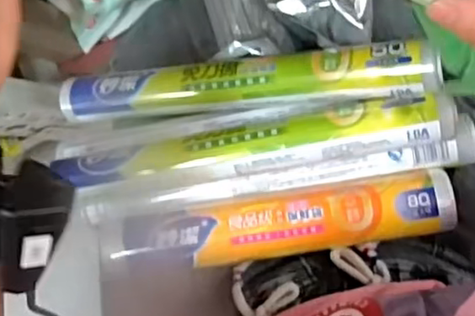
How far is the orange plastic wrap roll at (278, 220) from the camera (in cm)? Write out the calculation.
Edges: (101, 252), (455, 198)
True size ≈ 25.6 cm
Apparent size = sqrt((455 - 101)^2 + (252 - 198)^2) = 358 px
Focal length ≈ 650 px
Depth = focal length * true size / apparent size = 650 * 25.6 / 358 = 46.5 cm
